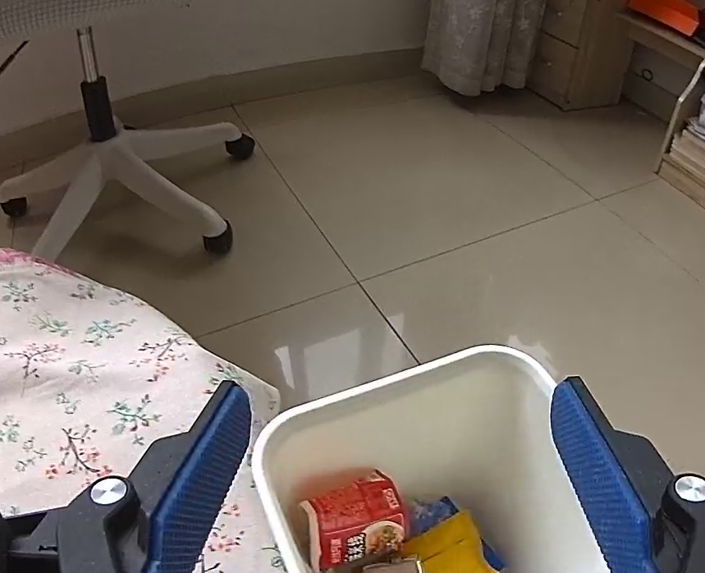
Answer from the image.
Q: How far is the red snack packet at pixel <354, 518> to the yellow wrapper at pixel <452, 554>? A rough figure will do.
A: Somewhere around 114 mm.
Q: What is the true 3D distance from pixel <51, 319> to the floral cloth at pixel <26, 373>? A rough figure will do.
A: They're about 88 mm apart.
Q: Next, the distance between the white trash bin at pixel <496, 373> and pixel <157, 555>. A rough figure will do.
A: About 347 mm apart.
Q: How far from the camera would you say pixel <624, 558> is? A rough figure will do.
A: It's 66 mm away.
